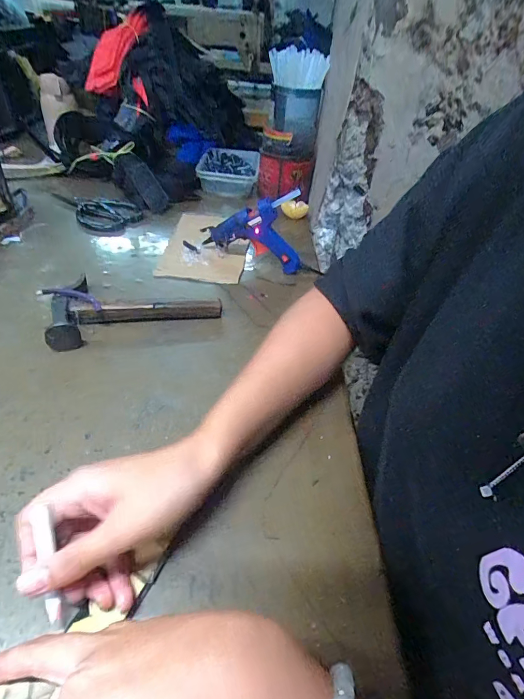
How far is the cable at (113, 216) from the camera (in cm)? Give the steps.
Edges: (75, 216), (143, 216)
Actual span ≈ 11.0 cm
Span in pixels = 143 - 75 = 68 px
Focal length ≈ 380 px
Distance from the camera = focal length · actual span / span in pixels = 380 · 11.0 / 68 = 61.5 cm
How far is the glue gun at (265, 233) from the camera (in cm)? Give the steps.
Edges: (201, 230), (319, 273)
Actual span ≈ 17.1 cm
Span in pixels = √((319 - 201)² + (273 - 230)²) = 126 px
Distance from the camera = focal length · actual span / span in pixels = 380 · 17.1 / 126 = 51.6 cm
